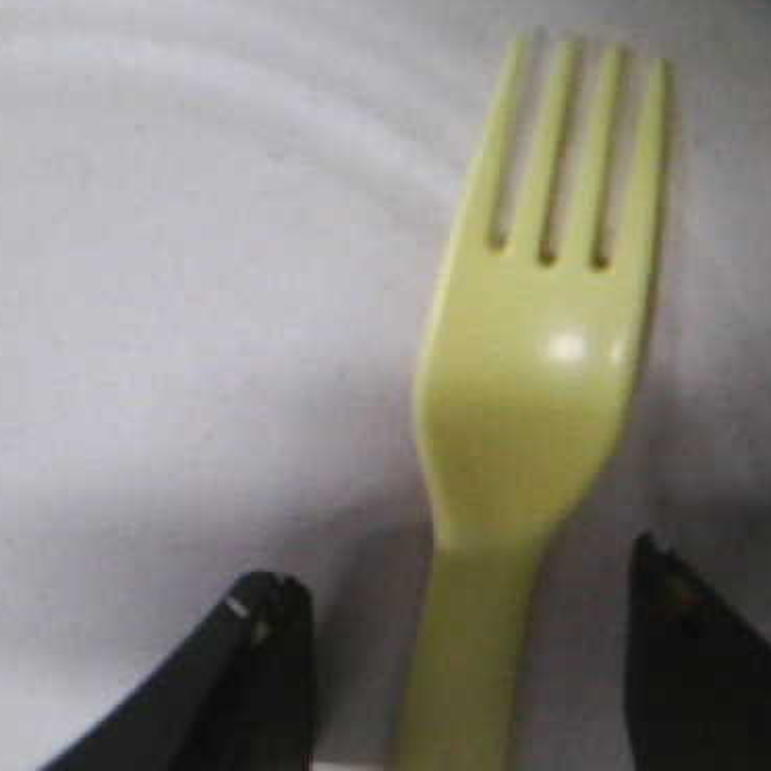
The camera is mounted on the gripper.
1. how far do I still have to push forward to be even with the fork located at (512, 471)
About 0.8 centimetres.
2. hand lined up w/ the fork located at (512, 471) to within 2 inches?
Yes.
